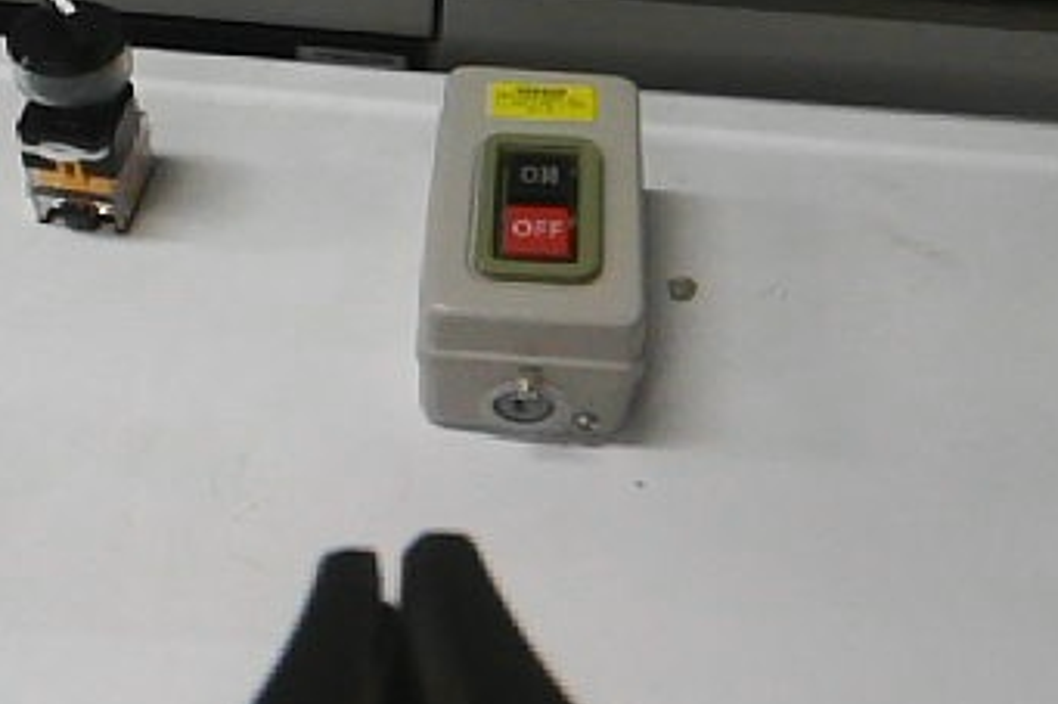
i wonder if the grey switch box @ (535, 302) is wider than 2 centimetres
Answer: yes
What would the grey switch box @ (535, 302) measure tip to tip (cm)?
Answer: 10.7 centimetres
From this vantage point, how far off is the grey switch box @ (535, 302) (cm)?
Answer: 38.6 centimetres
